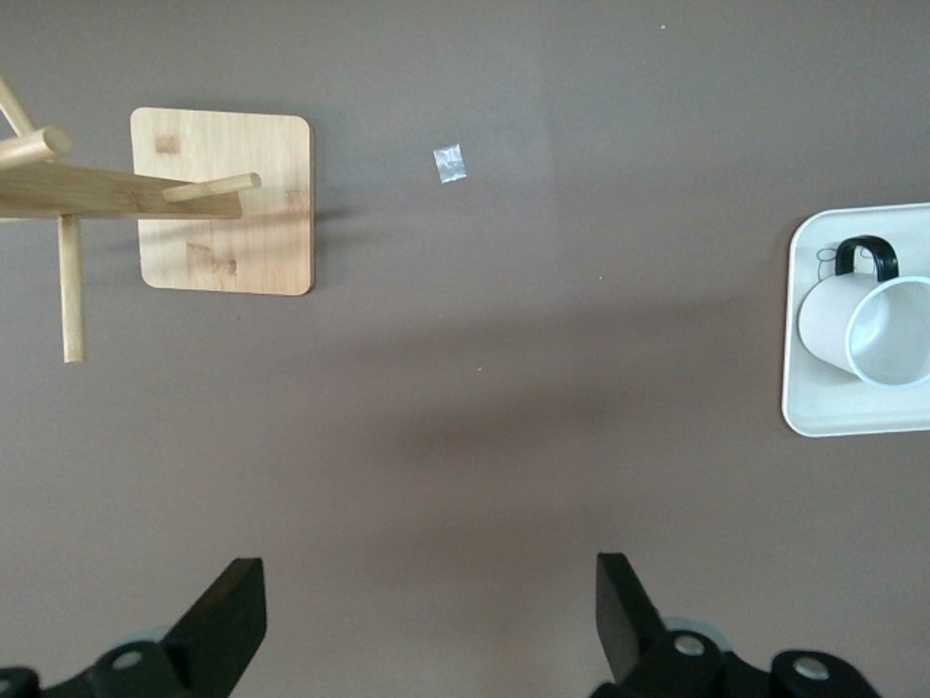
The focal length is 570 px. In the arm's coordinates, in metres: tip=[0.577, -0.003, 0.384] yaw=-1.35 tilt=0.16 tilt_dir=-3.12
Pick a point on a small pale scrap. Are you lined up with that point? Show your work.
Small pale scrap: at (451, 163)
Where the gripper would land: (470, 321)
Offset right in the picture ≈ -0.014 m
Offset up in the picture ≈ 0.145 m
Picture right, in the arm's axes = (cos(yaw), sin(yaw)) = (cos(-1.35), sin(-1.35)) = (0.219, -0.976)
Picture up, in the arm's axes = (-sin(yaw), cos(yaw)) = (0.976, 0.219)
Move = offset right × picture right + offset up × picture up = -0.014 × (0.219, -0.976) + 0.145 × (0.976, 0.219) = (0.138, 0.045) m
Target = tip + move = (0.577, -0.003) + (0.138, 0.045) = (0.715, 0.042) m
Distance to move = √(0.138² + 0.045²) = 0.145 m
Lined up (within 0.02 m)? 0.145 ≥ 0.02, so no
